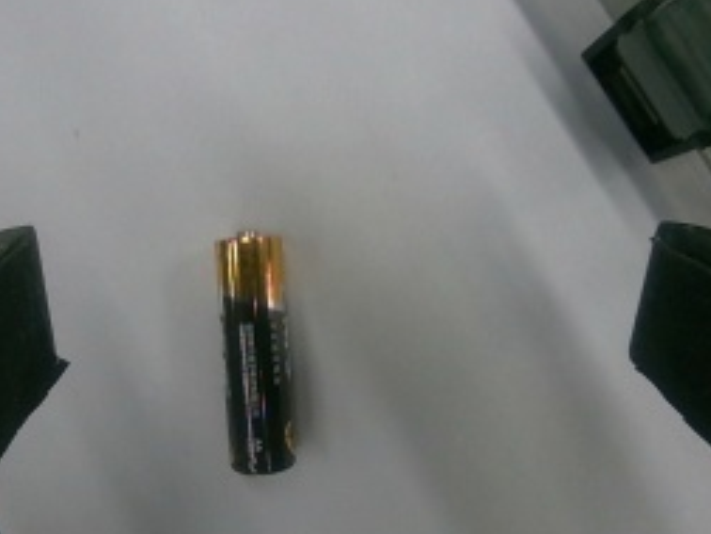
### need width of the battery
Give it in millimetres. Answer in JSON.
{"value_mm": 13}

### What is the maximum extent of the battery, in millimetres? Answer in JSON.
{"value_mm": 49}

